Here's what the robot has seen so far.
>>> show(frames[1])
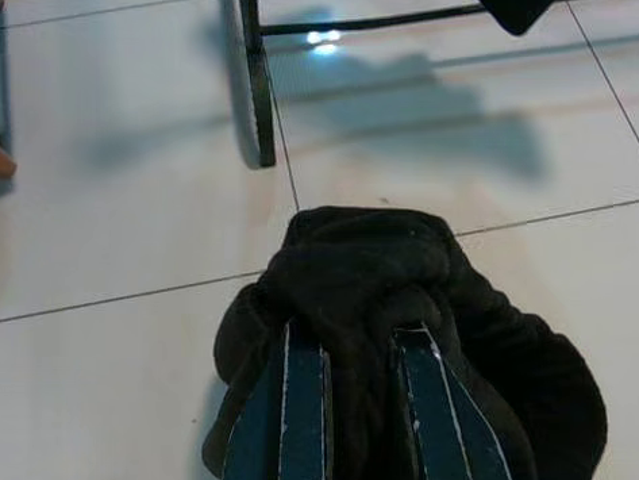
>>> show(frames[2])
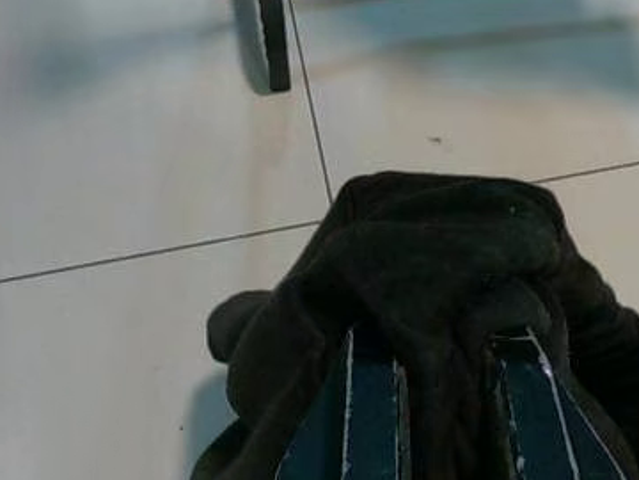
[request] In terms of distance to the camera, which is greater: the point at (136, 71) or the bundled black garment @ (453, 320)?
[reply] the point at (136, 71)
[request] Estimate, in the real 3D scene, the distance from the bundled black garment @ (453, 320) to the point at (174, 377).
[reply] approx. 72.1 centimeters
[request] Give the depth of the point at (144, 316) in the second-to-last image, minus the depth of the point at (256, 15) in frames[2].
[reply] -12.6 centimeters
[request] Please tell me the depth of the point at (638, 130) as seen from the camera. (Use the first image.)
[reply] approx. 93.2 centimeters
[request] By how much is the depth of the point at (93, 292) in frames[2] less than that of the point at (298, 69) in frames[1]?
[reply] 15.8 centimeters
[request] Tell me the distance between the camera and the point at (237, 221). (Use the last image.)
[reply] approx. 83.7 centimeters
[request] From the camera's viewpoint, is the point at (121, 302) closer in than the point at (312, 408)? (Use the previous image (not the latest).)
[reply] no
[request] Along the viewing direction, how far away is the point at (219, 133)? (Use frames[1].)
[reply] approx. 92.5 centimeters
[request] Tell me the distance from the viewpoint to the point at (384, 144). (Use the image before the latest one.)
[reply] approx. 91.6 centimeters
